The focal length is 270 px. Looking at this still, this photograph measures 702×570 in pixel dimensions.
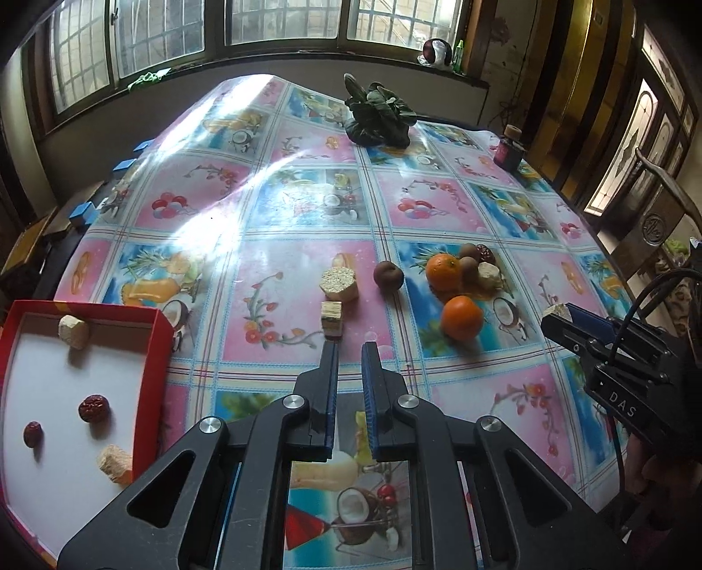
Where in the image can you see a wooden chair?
(658, 219)

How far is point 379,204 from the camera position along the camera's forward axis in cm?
30.2

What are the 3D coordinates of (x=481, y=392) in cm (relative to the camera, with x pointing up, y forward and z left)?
(-8.0, 17.6, -10.2)

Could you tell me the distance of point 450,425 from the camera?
0.234ft

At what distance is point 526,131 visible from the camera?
3.569ft

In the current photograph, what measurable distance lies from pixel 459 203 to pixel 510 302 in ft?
0.512

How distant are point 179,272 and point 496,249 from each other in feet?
1.105

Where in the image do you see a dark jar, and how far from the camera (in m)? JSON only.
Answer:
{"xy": [509, 152], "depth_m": 0.413}

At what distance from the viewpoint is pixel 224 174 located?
1.002 feet

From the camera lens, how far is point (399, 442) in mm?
67

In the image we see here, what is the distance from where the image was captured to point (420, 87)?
1024mm

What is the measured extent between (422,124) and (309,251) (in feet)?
1.632

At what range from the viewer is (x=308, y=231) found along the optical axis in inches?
10.36

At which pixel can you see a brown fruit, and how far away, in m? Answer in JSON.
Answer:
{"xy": [388, 276], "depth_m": 0.212}

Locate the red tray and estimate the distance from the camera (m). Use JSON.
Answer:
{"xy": [154, 350], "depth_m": 0.143}

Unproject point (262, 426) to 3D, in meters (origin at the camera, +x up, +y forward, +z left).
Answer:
(-0.038, 0.065, 0.023)

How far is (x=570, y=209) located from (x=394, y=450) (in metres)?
0.548

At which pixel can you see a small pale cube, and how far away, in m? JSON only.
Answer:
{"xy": [331, 315], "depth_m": 0.182}

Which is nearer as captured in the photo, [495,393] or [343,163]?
[495,393]

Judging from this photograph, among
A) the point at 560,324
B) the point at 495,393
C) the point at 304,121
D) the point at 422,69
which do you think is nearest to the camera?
the point at 560,324

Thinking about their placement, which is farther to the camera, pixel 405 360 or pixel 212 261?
pixel 212 261

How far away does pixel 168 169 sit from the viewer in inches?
10.77
